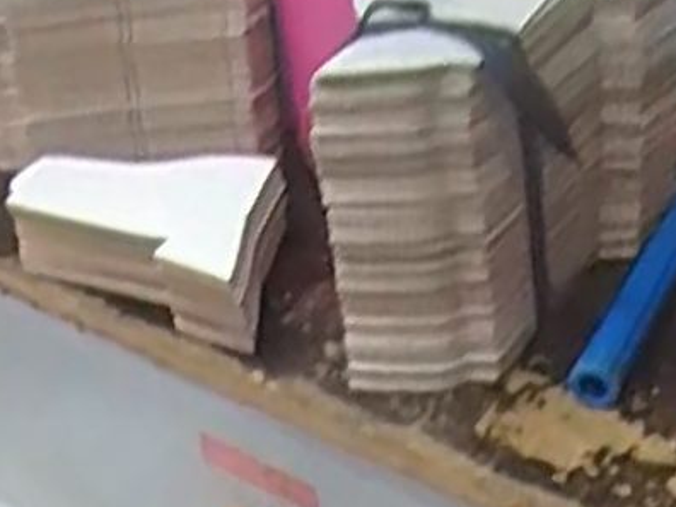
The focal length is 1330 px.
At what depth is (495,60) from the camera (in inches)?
20.52

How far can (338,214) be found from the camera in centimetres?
54.1

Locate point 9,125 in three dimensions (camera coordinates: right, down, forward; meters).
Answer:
(-0.216, -0.084, 0.860)

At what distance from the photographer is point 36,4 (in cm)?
77.2

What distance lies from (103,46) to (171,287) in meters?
0.19

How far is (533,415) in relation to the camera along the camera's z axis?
54.6 centimetres

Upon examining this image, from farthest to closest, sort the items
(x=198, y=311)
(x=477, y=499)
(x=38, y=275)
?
1. (x=38, y=275)
2. (x=198, y=311)
3. (x=477, y=499)

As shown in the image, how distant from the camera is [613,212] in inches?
25.38

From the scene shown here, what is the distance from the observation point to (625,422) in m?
0.54

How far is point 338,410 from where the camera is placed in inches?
22.43

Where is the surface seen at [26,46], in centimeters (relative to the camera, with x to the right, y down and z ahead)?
(-18.6, -12.3, 78.1)

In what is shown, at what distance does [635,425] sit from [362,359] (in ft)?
0.38

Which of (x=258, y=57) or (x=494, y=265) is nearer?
(x=494, y=265)

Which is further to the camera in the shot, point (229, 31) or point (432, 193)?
point (229, 31)

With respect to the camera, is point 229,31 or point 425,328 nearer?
point 425,328

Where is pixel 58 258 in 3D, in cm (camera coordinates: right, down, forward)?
(-15.8, 0.3, 74.3)

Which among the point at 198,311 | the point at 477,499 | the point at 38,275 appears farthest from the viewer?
the point at 38,275

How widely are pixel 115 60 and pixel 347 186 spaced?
0.870ft

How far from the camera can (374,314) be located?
561 millimetres

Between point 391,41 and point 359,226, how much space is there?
0.08m

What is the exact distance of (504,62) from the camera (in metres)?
0.53

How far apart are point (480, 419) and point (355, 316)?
0.218ft

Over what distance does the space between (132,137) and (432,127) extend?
28.6 cm
